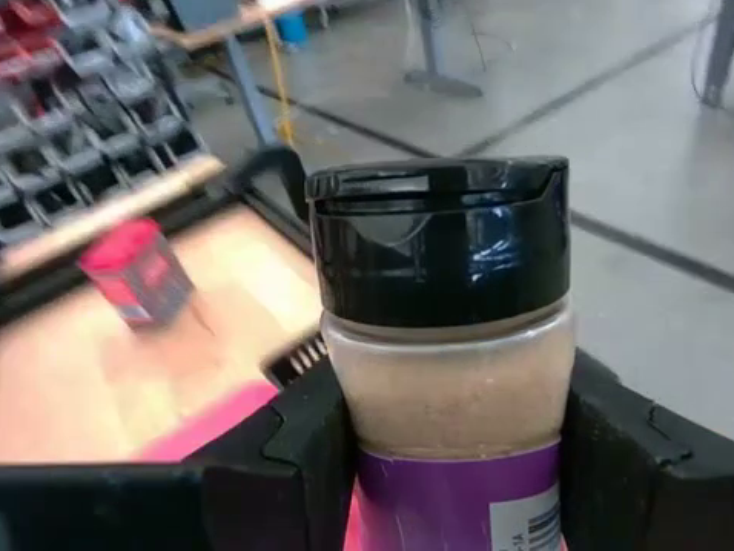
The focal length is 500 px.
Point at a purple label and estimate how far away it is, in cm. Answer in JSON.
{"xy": [435, 482], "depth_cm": 7.4}
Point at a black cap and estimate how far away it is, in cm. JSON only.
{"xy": [438, 235], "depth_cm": 6.7}
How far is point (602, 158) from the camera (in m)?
2.08
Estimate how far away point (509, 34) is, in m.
3.55
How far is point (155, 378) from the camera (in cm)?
41.3
